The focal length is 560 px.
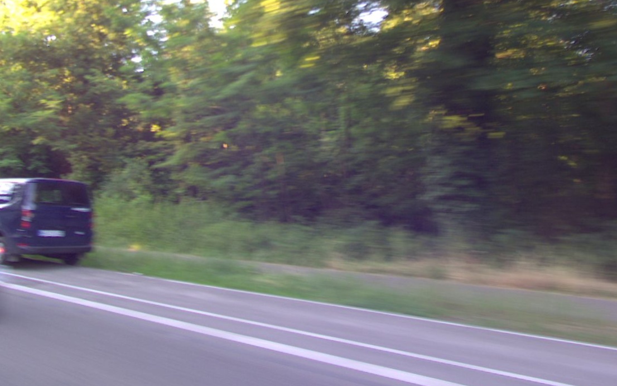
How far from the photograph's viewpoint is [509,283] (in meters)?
11.0

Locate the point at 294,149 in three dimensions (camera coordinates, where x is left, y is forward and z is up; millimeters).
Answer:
(573, 21358, 1629)

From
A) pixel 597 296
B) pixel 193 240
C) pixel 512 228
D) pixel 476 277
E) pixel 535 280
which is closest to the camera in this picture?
pixel 597 296

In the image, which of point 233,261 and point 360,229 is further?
point 360,229

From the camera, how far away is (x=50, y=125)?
23436 mm

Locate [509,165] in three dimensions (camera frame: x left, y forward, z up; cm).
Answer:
(-459, 1338, 62)

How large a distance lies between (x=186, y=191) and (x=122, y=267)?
10.6 meters

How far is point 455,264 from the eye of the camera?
1279 cm

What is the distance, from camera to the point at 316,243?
1499 cm

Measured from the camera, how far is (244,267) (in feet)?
37.0

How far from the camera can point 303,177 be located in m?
21.0

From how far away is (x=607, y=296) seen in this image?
10.1m

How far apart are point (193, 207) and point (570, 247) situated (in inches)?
503

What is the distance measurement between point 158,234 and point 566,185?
13.1 meters

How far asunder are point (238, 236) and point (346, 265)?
11.1 ft

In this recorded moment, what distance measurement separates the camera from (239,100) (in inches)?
576

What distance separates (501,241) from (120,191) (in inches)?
590

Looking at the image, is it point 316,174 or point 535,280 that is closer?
point 535,280

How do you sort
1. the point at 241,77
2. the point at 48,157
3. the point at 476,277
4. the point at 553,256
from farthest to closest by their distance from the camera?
1. the point at 48,157
2. the point at 241,77
3. the point at 553,256
4. the point at 476,277

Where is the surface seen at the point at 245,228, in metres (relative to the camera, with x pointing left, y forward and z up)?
(1.84, 15.94, -1.00)

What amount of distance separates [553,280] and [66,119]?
25.6 m

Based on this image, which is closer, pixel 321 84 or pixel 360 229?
pixel 360 229

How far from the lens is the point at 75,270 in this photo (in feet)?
39.2
